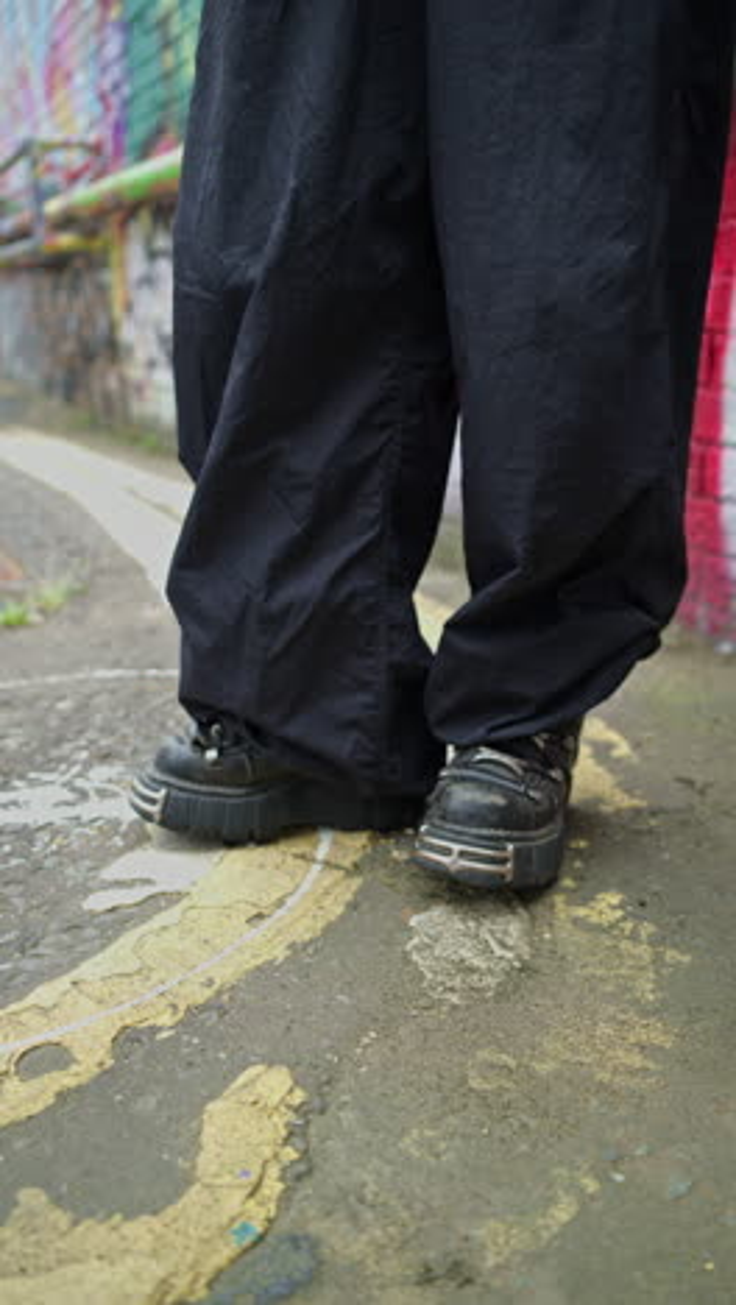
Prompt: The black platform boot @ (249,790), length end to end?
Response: 0.9 feet.

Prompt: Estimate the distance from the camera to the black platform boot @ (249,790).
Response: 5.7 feet.

